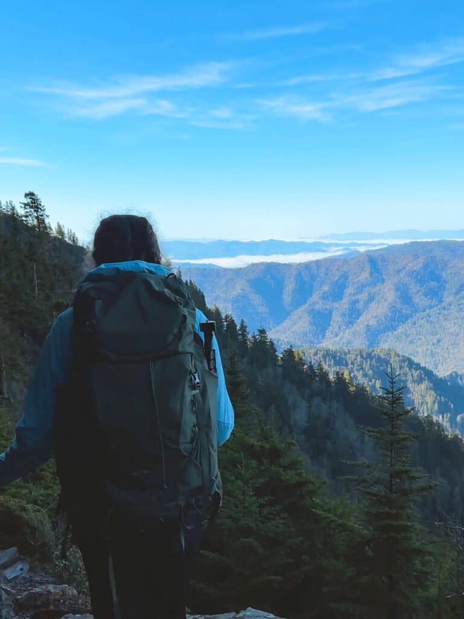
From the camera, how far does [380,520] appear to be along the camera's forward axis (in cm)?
796

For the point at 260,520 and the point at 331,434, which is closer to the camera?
the point at 260,520

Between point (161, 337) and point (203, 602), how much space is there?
6782mm

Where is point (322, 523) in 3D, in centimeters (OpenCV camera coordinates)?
(145, 344, 873)

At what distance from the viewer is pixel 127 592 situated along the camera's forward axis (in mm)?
2104

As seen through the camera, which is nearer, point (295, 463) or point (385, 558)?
point (385, 558)

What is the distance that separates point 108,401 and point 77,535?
0.56 metres

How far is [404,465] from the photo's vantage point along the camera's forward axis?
26.8ft

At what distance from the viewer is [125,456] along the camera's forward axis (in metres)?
1.96

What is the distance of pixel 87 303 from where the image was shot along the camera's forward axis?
2.02m

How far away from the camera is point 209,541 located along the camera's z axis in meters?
8.27

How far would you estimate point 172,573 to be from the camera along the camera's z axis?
2061mm

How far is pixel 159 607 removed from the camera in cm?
212

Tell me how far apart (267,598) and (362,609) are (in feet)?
4.35

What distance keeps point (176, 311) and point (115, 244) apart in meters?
0.44

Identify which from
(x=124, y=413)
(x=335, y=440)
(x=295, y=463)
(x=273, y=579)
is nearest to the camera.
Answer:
(x=124, y=413)

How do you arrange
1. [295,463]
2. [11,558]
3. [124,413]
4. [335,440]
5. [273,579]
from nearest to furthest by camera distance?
[124,413] < [11,558] < [273,579] < [295,463] < [335,440]

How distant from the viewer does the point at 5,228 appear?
170ft

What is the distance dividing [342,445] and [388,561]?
6970 centimetres

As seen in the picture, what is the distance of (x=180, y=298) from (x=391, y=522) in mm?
6864

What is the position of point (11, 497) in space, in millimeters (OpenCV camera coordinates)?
(-2728, 2325, 6711)

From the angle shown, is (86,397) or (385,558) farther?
(385,558)

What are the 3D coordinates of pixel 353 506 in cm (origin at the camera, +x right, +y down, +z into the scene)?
(228, 372, 1023)
